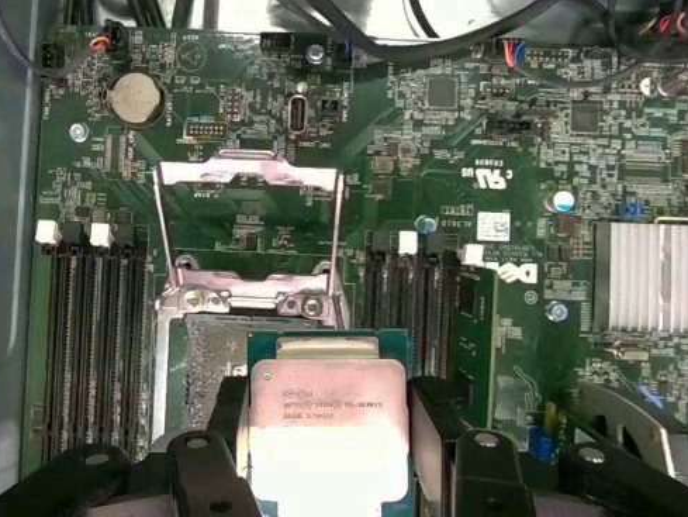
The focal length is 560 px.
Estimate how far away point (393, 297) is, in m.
0.219
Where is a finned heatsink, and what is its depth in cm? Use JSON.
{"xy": [659, 276], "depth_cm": 21.1}
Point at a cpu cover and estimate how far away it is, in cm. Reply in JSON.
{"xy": [218, 171], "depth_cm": 22.2}
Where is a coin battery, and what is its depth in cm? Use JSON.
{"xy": [138, 97], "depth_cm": 22.0}
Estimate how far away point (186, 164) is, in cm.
22.2
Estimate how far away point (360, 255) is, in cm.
22.3
